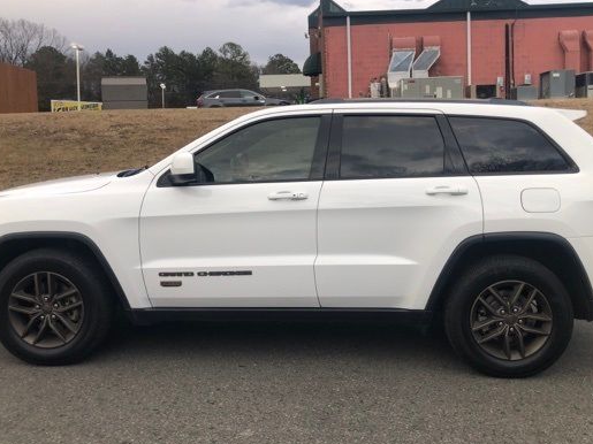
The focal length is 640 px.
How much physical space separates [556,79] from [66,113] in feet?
57.4

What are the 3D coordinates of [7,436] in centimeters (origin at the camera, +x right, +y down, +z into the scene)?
(-157, 117, 353)

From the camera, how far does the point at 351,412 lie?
12.4 ft

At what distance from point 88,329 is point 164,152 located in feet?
30.7

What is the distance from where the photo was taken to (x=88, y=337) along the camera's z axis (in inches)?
175

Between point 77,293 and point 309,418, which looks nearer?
point 309,418

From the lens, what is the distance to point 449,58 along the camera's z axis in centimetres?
3055

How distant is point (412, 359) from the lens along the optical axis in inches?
180

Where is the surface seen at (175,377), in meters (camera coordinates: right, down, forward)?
(-0.81, 1.04, 4.31)

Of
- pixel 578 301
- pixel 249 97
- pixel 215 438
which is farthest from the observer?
pixel 249 97

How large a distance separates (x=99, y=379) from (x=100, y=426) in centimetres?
71

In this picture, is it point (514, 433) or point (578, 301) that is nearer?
point (514, 433)

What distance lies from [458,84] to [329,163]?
18.5m

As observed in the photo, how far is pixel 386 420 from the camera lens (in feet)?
12.0

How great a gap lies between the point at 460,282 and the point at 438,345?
2.90ft

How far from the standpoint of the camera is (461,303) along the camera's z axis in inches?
163

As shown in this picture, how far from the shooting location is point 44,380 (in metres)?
4.30

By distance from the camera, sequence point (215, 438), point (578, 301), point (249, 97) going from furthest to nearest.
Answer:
1. point (249, 97)
2. point (578, 301)
3. point (215, 438)

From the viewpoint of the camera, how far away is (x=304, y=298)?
424 centimetres

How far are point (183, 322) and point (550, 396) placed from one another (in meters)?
2.97

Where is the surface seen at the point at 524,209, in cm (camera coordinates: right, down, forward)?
(146, -8, 406)

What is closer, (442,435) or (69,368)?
(442,435)

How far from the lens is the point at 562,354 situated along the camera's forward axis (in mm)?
4511
